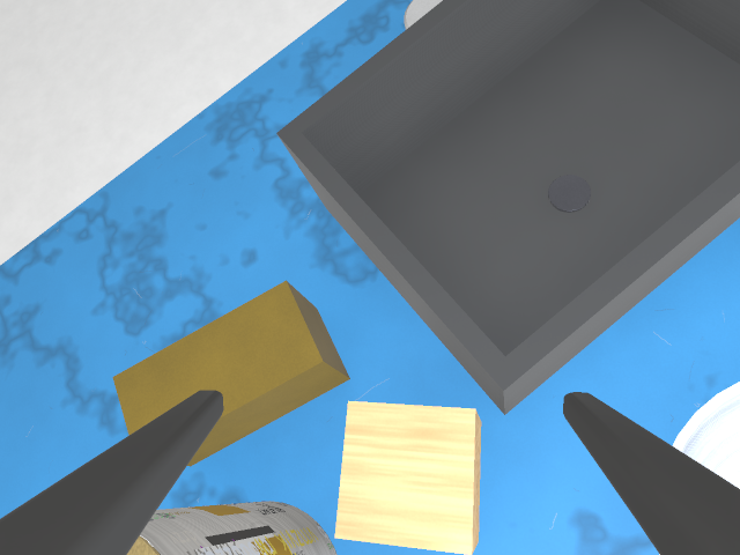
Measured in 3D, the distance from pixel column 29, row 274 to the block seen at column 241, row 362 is 170 millimeters.
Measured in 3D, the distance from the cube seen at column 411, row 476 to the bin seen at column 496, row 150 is 158 millimeters.
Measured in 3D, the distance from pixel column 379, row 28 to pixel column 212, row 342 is 200 millimeters.
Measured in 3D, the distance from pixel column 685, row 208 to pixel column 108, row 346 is 263 millimeters.
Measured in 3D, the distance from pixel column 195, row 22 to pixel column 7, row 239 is 812 millimeters.
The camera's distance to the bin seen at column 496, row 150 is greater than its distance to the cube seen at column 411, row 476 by 81 millimeters.
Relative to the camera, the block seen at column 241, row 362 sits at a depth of 221 millimeters.
